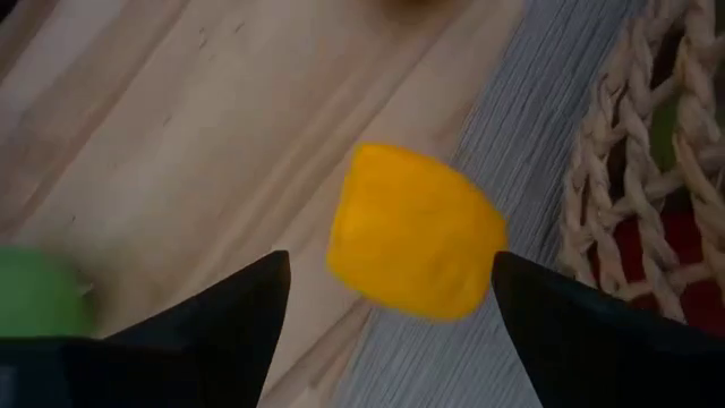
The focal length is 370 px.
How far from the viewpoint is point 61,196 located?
208mm

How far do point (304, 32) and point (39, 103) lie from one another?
6.09 inches

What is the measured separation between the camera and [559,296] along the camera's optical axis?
78mm

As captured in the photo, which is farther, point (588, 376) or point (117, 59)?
point (117, 59)

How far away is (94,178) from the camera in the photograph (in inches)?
8.20

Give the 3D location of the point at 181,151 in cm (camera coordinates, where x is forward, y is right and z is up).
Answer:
(20.9, -10.5, 3.2)

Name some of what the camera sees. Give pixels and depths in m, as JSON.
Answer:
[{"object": "green fruit", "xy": [33, 296], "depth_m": 0.169}, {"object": "yellow fruit", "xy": [414, 231], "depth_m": 0.119}]

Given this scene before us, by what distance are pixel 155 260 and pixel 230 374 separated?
0.17m

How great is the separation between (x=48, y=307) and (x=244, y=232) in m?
0.10

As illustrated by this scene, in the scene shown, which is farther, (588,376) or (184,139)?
(184,139)

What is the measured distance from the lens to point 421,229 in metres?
0.12

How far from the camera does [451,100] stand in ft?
0.70

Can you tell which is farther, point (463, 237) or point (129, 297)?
point (129, 297)

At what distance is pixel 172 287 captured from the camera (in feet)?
0.70

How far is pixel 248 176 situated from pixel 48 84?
12.3cm

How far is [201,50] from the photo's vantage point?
8.07 inches

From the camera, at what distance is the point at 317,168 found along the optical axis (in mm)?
213

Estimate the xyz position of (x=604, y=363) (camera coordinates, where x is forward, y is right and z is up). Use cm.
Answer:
(6.6, 4.3, -2.8)
